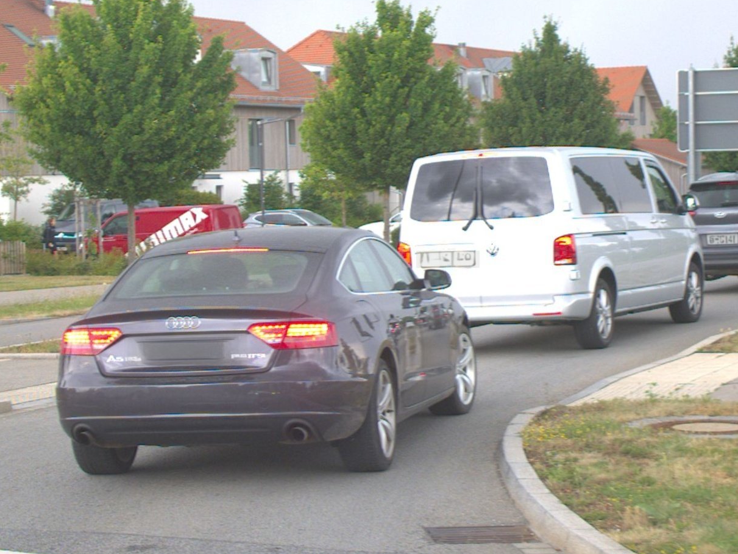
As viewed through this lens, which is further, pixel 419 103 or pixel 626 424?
pixel 419 103

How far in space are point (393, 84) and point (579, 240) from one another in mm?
33145

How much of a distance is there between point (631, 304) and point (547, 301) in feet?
4.40

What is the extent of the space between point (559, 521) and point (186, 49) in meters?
32.2

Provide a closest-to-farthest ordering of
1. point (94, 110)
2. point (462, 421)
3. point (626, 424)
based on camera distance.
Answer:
1. point (626, 424)
2. point (462, 421)
3. point (94, 110)

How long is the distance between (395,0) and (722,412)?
39.7 m

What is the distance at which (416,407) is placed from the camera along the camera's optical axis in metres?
12.4

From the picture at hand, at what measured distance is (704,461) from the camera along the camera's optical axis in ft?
37.0

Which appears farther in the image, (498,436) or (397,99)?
(397,99)

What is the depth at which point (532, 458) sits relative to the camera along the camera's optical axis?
38.4 feet

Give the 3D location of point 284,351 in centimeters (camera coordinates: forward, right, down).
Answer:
(1096, -44, 39)

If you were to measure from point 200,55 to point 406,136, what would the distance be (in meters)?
11.4

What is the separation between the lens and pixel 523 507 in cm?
1055

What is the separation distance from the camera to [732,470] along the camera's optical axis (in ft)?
35.8

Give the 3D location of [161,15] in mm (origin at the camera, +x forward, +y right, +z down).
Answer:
(40656, -4048, -5062)

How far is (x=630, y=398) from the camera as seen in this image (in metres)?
15.3

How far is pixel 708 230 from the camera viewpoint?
75.7 feet

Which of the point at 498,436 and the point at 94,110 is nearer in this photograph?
the point at 498,436

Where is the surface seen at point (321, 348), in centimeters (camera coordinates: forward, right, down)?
(1102, -25, 37)

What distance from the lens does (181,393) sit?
1095 centimetres

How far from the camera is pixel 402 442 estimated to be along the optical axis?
1199cm

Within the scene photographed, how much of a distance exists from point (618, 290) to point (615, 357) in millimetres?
1140

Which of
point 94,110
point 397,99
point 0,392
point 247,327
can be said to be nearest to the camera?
point 247,327
